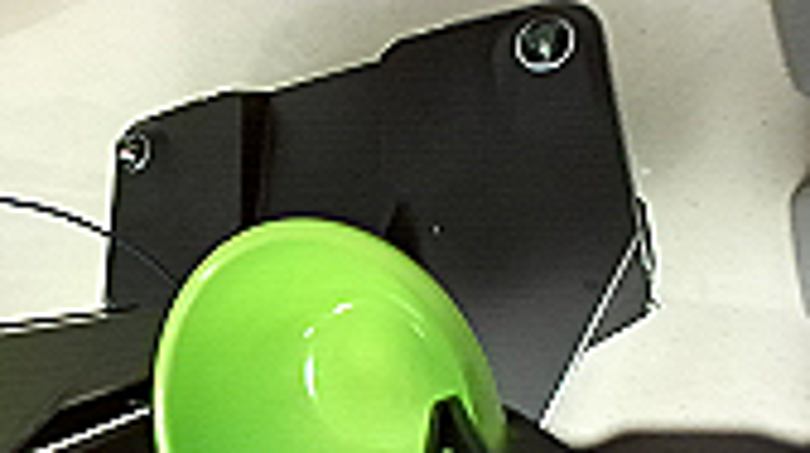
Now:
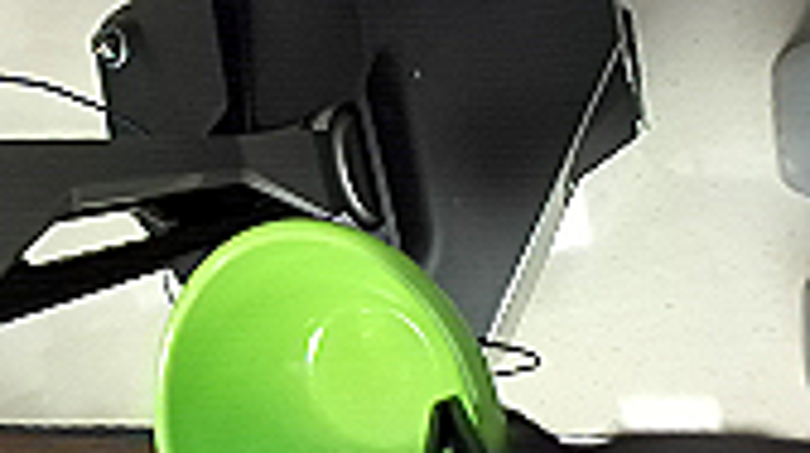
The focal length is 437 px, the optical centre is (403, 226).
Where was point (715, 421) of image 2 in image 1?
out of view
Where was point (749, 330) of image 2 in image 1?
out of view
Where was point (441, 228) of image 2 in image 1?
hidden
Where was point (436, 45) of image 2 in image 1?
[457, 206]
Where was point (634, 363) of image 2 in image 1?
out of view
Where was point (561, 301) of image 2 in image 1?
out of view
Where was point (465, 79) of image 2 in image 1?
[483, 243]
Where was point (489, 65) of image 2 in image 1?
[508, 232]
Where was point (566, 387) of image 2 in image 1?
out of view
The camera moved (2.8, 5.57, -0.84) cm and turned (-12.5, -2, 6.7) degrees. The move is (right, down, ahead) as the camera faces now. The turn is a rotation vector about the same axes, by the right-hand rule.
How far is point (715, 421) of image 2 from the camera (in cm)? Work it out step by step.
In image 1: out of view, so can't triangulate
Depth by eye: about 66.0 cm
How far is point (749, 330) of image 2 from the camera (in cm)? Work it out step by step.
In image 1: out of view, so can't triangulate
Depth by eye: about 62.6 cm
